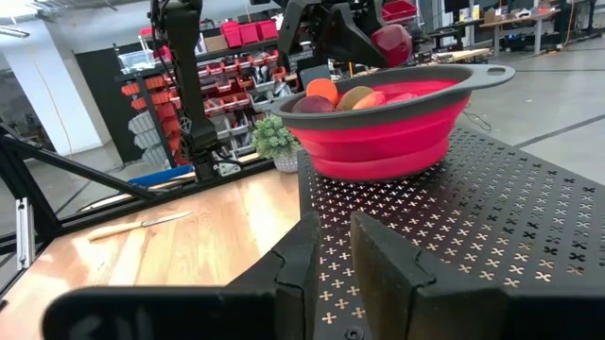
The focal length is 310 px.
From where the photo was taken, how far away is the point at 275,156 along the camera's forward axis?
69.4cm

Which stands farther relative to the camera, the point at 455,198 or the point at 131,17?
the point at 131,17

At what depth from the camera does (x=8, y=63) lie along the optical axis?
13.643ft

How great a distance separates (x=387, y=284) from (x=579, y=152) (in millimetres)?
2961

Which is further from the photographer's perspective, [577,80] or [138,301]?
[577,80]

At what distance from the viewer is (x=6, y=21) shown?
4022 mm

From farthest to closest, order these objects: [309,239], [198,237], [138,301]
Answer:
[198,237]
[309,239]
[138,301]

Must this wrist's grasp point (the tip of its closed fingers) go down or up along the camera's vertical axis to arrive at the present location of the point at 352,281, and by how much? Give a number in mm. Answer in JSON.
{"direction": "down", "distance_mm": 47}

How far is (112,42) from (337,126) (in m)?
5.308

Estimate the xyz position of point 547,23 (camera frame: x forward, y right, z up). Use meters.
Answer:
(5.579, 4.500, 2.735)

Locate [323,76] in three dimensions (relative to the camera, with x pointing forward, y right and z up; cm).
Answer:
(235.5, 15.3, 72.7)

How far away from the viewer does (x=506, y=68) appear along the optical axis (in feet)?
0.835

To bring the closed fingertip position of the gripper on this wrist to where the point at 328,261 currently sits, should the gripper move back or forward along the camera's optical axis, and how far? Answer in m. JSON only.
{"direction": "forward", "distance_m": 0.095}

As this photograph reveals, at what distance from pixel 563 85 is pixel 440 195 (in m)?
4.801

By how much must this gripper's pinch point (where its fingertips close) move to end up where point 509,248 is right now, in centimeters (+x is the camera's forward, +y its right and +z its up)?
(6.7, 10.9, -2.7)

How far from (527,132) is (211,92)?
277.4 cm

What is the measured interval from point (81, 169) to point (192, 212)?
0.868ft

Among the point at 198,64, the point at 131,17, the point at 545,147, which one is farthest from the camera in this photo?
the point at 131,17

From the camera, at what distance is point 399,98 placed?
0.346 m

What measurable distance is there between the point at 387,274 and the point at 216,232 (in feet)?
1.702

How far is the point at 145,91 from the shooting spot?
8.045 ft

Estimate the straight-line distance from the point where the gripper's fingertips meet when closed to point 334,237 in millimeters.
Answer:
122

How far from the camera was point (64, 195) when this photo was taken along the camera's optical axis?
3.608m

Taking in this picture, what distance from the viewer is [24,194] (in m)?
0.630

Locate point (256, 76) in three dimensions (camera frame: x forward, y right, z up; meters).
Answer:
(2.276, -0.353, 0.703)

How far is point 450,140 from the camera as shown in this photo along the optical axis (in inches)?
13.64

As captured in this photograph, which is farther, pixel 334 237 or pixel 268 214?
pixel 268 214
